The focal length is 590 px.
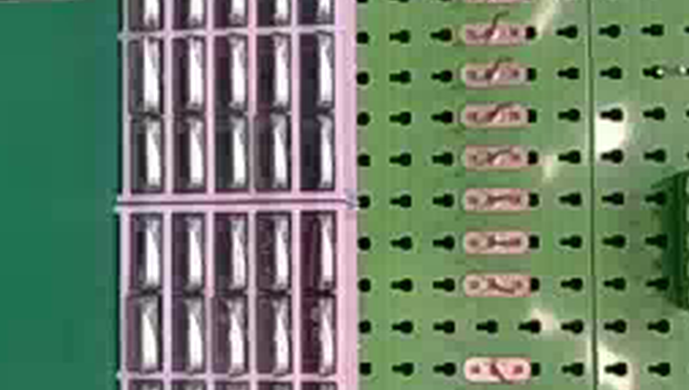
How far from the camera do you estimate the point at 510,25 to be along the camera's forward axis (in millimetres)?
704

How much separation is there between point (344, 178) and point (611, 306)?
14.17 inches

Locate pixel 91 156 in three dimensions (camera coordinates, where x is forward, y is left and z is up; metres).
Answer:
(0.542, 0.228, 0.034)

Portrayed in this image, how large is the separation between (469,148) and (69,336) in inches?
18.33

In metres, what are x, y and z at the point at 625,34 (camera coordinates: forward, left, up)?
(0.688, -0.334, 0.191)

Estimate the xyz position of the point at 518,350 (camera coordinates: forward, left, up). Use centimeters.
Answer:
(67.9, -20.6, -18.3)

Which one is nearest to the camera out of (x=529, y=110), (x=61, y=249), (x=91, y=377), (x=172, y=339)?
(x=61, y=249)

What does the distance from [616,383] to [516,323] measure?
13.6cm

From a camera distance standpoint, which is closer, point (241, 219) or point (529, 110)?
point (241, 219)

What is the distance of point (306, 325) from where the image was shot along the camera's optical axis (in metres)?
0.56

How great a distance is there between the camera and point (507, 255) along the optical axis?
68.6cm

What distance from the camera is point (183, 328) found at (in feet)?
1.88

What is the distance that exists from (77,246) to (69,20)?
7.61 inches

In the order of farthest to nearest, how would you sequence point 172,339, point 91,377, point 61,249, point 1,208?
point 172,339, point 91,377, point 61,249, point 1,208

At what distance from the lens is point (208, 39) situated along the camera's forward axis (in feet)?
1.92

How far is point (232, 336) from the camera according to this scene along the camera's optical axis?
21.79 inches

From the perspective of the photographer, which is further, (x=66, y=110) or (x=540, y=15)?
(x=540, y=15)

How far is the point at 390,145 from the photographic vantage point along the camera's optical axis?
2.336 feet

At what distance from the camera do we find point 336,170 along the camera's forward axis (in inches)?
22.15

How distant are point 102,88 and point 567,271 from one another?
53.8cm

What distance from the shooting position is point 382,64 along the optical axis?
2.359ft

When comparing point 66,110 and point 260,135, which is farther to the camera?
point 260,135

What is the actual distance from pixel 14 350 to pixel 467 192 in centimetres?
48.3
